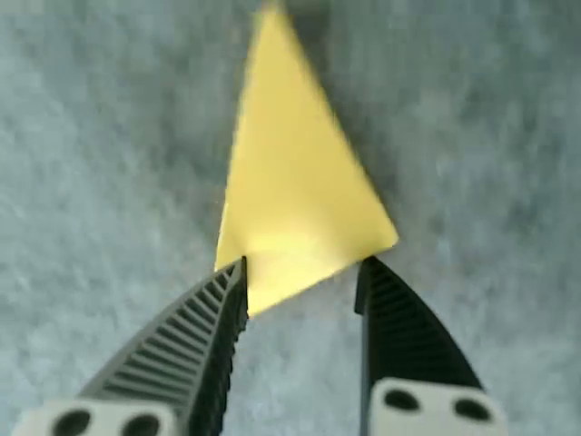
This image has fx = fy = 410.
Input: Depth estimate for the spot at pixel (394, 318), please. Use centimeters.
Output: about 9.9 cm
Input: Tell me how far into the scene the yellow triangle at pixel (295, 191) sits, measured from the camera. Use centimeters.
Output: about 11.8 cm
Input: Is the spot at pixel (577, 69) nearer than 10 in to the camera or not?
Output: yes
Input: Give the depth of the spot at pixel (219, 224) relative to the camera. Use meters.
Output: about 0.125 m
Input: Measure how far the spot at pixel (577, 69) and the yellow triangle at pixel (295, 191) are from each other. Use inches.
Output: about 3.1 in
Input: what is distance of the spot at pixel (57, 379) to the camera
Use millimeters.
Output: about 153 mm
